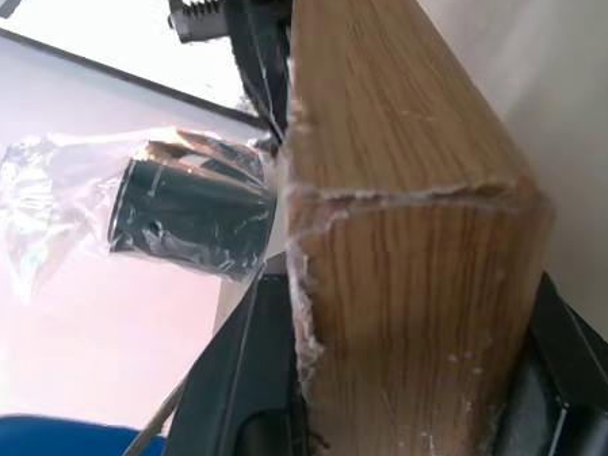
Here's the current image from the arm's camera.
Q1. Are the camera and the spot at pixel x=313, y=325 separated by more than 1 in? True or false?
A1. true

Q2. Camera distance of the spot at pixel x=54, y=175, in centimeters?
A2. 60.8 cm

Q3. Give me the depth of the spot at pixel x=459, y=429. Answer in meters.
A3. 0.074 m

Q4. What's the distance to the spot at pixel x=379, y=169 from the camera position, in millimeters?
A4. 61 mm

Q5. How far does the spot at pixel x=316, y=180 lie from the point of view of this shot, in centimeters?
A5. 5.9 cm

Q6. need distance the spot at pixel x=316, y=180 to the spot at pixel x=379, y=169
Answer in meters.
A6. 0.008 m

